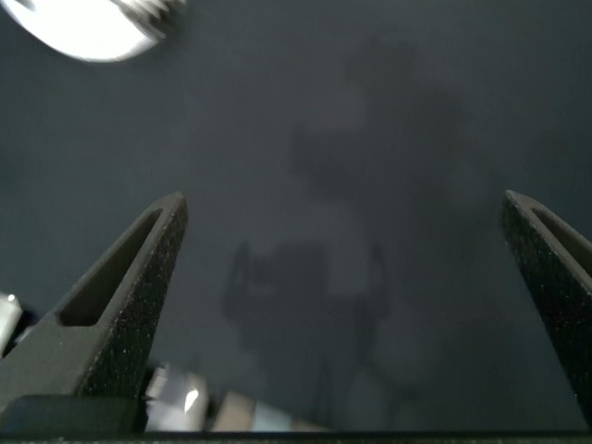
| disc (x, y) | <79, 30> |
